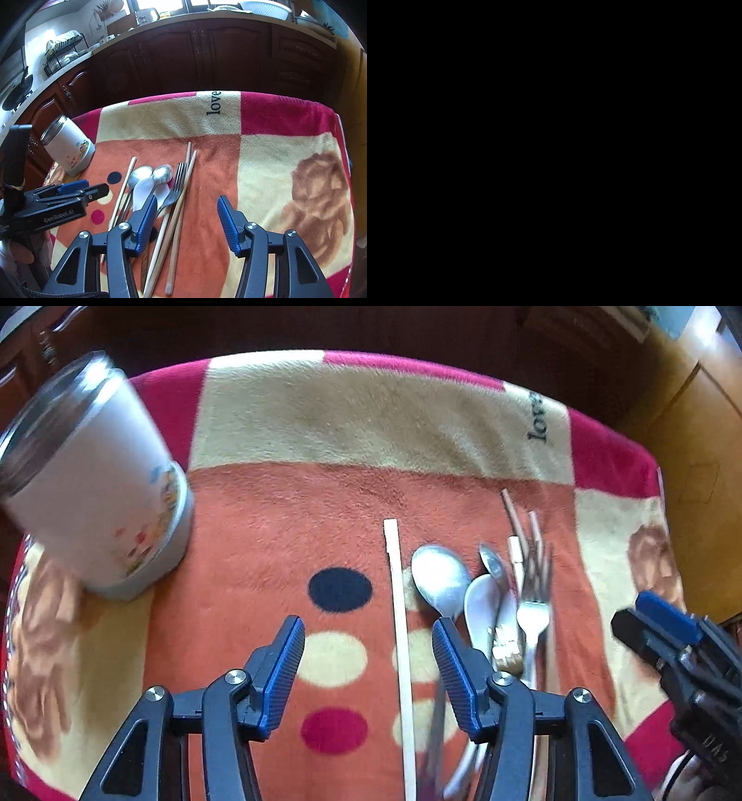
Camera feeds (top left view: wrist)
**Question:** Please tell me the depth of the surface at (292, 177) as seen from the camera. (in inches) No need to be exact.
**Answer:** around 7 inches

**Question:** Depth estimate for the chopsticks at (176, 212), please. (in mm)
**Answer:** around 180 millimeters

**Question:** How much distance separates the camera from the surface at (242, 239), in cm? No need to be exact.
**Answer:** around 7 centimeters

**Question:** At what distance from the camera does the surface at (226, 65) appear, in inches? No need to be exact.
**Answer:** around 27 inches

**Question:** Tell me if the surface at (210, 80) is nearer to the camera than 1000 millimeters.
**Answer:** yes

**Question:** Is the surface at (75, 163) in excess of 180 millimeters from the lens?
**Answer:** yes

